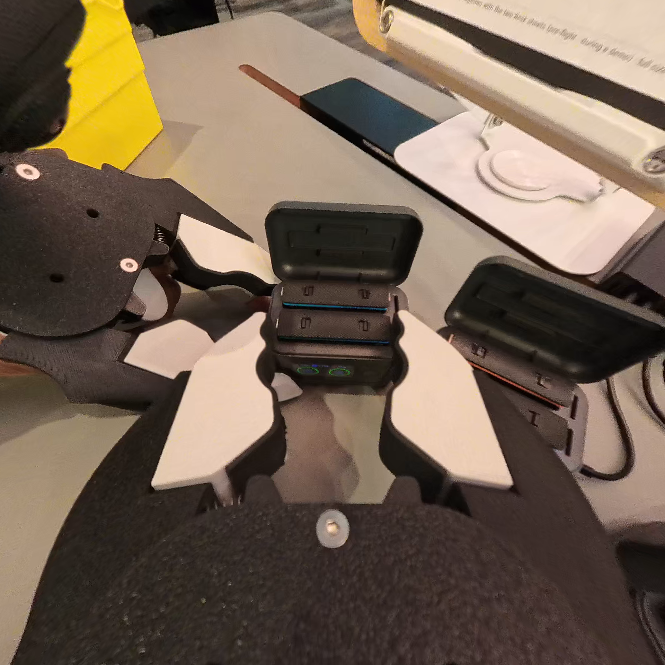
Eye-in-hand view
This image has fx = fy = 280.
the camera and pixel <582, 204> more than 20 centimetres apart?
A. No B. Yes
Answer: B.
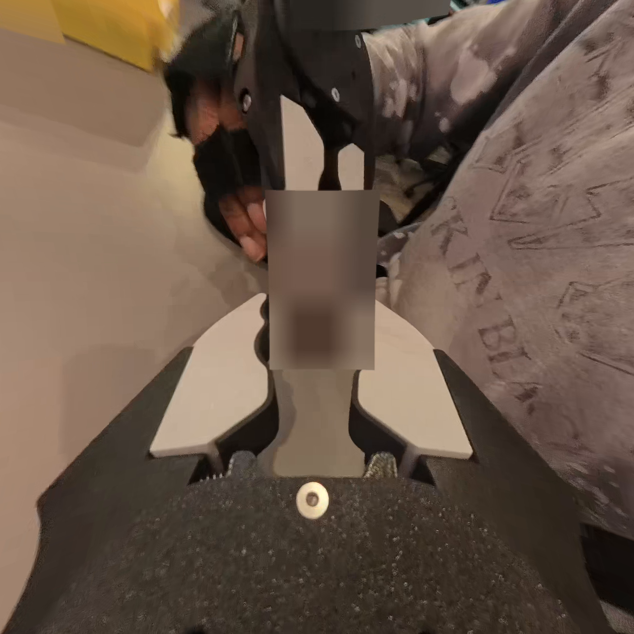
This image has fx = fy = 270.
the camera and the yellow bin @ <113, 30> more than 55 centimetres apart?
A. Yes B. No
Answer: B.
